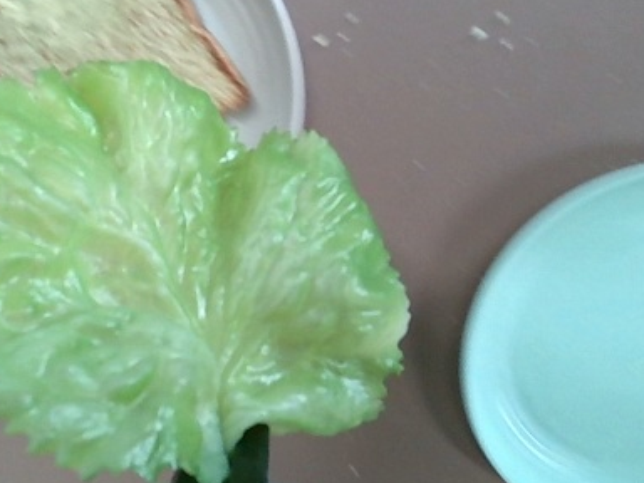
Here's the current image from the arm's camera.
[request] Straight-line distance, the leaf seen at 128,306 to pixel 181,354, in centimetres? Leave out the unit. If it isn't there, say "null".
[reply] 1.5
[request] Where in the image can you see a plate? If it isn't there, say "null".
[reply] 257,24
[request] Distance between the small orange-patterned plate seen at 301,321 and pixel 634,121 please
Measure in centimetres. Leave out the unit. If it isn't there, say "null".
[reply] null
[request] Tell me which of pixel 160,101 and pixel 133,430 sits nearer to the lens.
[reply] pixel 133,430
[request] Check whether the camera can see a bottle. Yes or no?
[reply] no
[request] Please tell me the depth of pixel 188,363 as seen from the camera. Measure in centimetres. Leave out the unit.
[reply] 13.8
